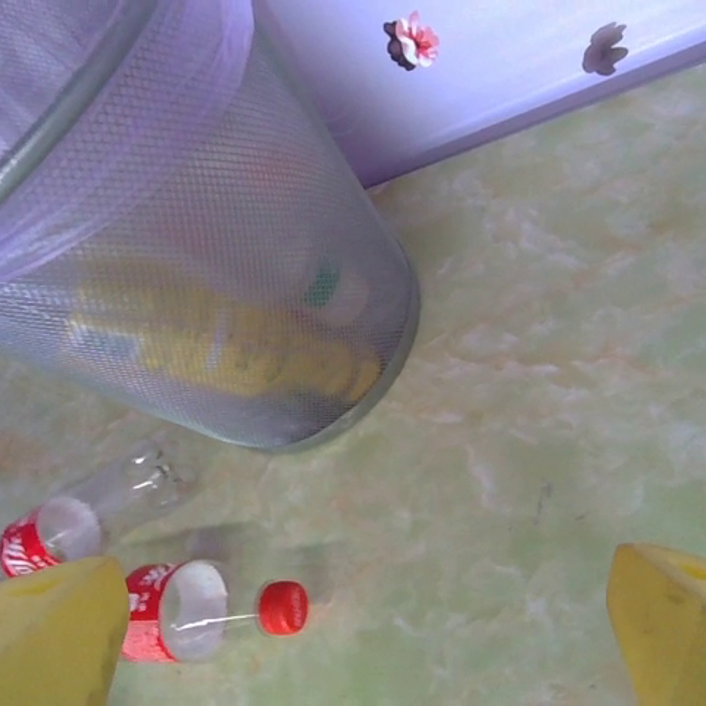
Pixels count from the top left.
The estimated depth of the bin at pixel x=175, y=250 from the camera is 0.25 meters.
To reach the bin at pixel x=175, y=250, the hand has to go left.
